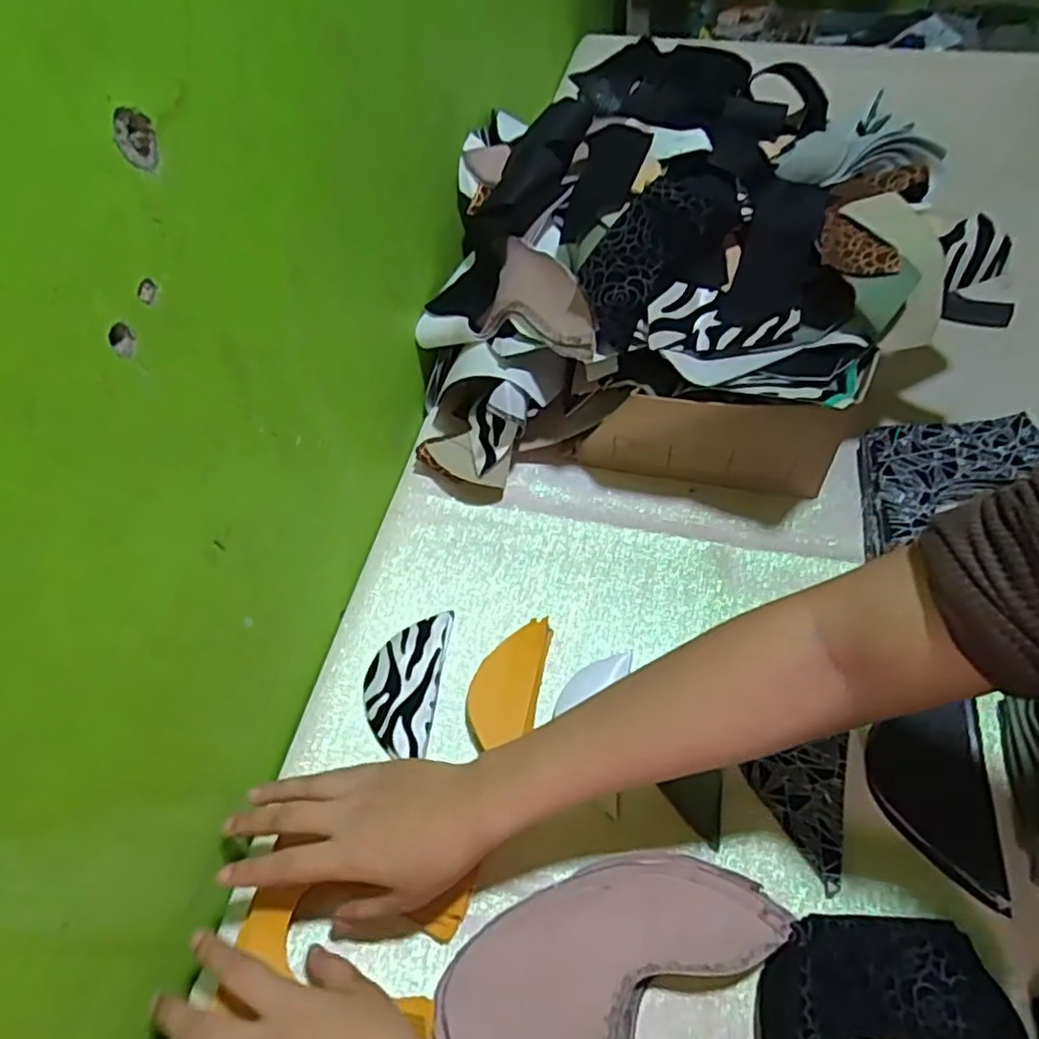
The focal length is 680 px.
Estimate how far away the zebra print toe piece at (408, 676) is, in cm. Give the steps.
Edge pixels: (422, 620), (393, 758)
Physical size ≈ 10.3 cm
Apparent size = √((422 − 393)² + (758 − 620)²) = 141 px
Depth = focal length × physical size / apparent size = 680 × 10.3 / 141 = 49.7 cm
